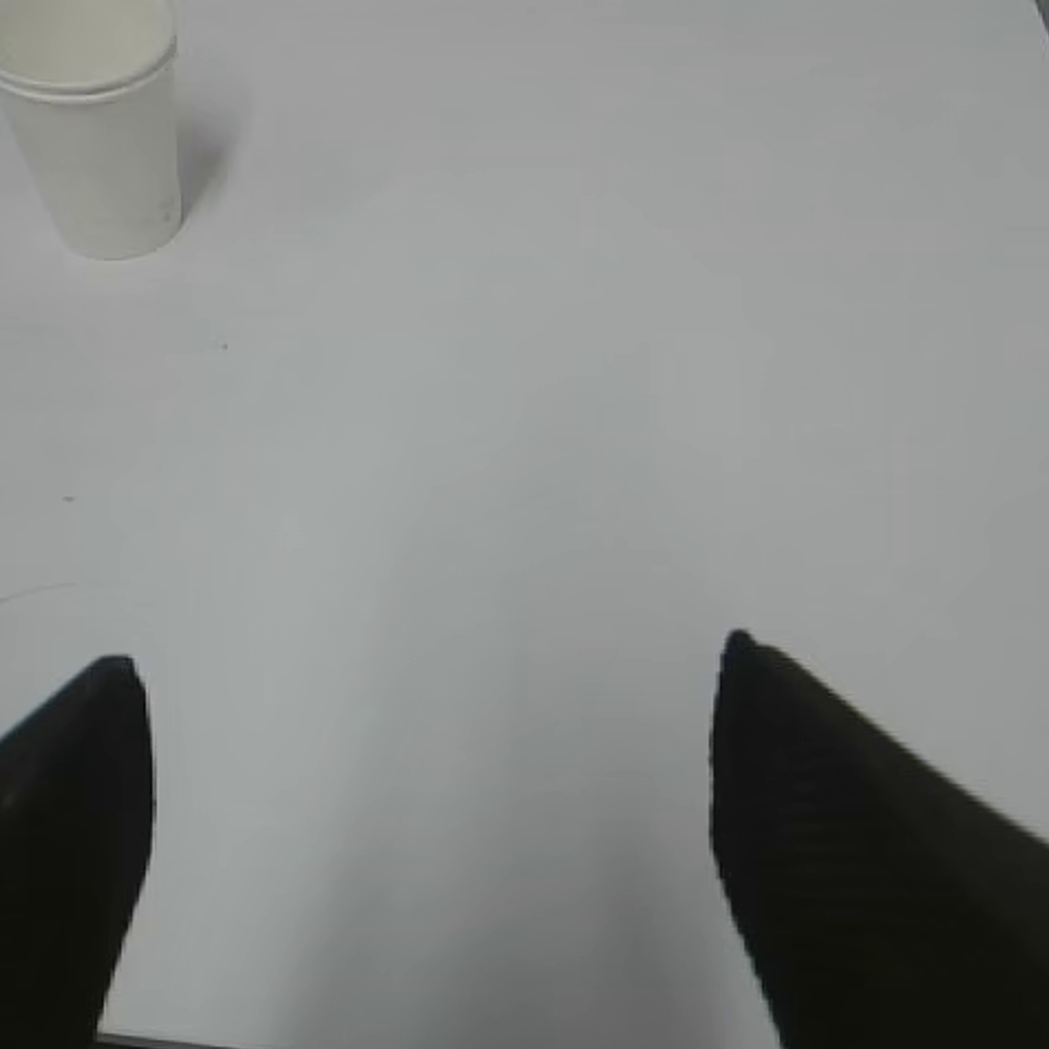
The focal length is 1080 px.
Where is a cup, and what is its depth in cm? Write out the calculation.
Pixel: (87, 122)
Edges: (14, 130), (175, 126)
Size in pixels = sqrt((175 - 14)**2 + (130 - 126)**2) = 161 px
Actual size ~ 6.0 cm
Depth = focal length * actual size / size in pixels = 1080 * 6.0 / 161 = 40.2 cm
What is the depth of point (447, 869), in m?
0.312
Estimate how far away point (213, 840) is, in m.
0.314
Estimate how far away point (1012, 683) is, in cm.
35.8
